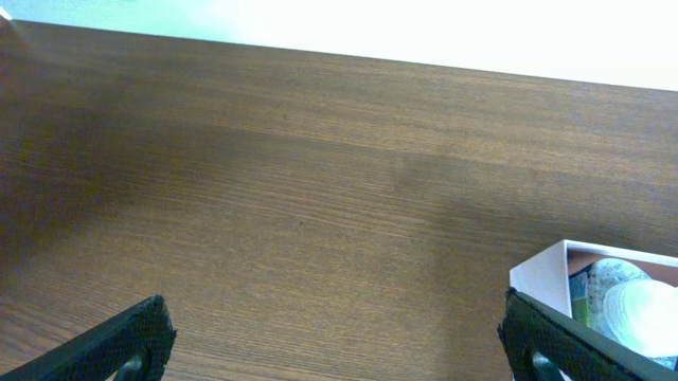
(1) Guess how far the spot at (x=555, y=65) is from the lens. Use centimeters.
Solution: 44 centimeters.
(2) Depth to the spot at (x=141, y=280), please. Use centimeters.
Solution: 34 centimeters.
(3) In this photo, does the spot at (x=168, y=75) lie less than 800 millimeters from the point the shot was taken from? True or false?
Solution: True.
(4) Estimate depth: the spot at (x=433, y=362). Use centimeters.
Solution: 30 centimeters.
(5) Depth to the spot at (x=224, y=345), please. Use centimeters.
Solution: 31 centimeters.
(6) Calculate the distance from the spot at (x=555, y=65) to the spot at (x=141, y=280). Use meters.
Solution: 0.55 meters.
